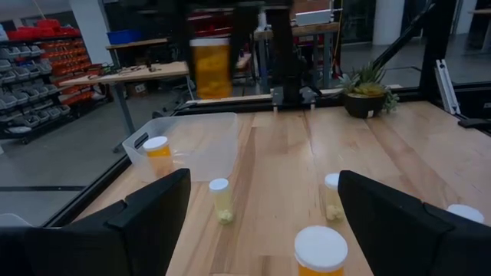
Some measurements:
Q1. Operator check: the round white cap @ (468, 211) left or right of TCP? Reply in plain English.
A1. Measured against the claw, the round white cap @ (468, 211) lies right.

Q2. How much does the wrist need to advance for the fingertips to be even with the round white cap @ (468, 211)? Reply in plain English.
A2. The axial distance from the jaws to the round white cap @ (468, 211) is 10.4 cm.

